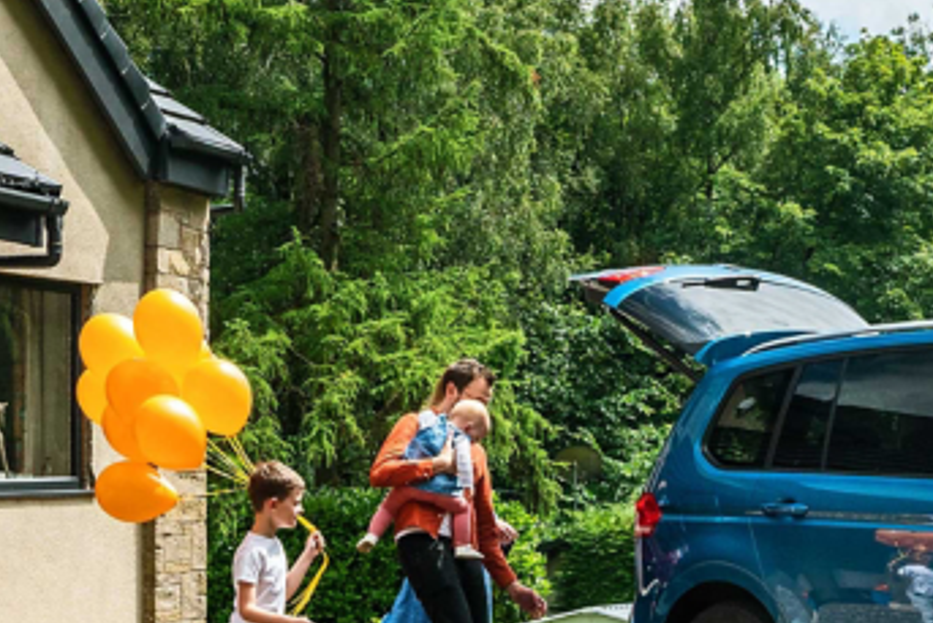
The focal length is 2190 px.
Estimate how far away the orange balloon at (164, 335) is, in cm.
961.7
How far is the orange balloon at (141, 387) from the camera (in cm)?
959.4
